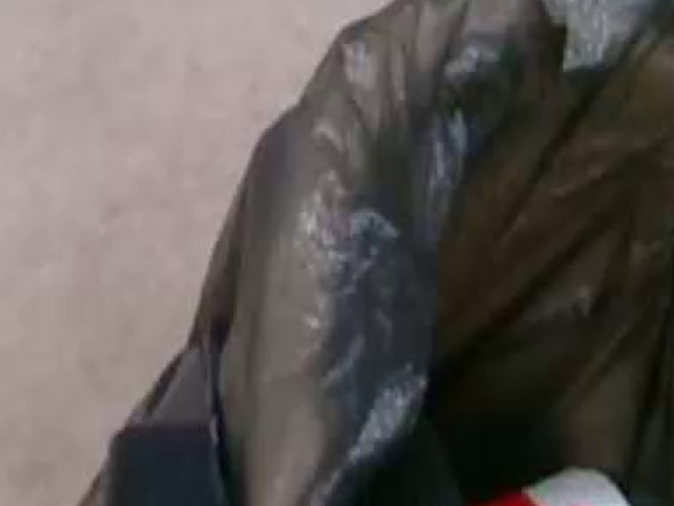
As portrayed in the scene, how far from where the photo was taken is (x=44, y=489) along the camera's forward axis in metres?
0.64

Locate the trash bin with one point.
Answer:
(467, 264)

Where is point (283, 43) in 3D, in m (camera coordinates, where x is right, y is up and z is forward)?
(-0.066, 0.185, 1.048)

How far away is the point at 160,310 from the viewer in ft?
2.52

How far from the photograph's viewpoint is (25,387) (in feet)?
2.29

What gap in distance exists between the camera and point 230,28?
105.7 centimetres

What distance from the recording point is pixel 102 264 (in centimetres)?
79.8

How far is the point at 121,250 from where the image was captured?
0.81 m

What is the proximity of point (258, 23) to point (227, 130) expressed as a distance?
177 mm

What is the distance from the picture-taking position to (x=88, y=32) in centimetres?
103.5

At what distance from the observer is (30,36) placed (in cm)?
102.8

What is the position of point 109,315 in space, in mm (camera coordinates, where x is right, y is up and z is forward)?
(-205, -41, 758)
